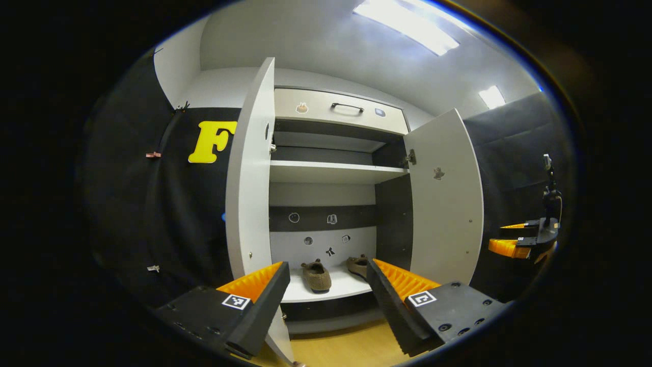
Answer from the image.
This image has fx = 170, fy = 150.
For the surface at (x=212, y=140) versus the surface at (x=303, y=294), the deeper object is the surface at (x=212, y=140).
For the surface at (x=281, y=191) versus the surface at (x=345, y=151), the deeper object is the surface at (x=345, y=151).
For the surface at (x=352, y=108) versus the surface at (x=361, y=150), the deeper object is the surface at (x=361, y=150).
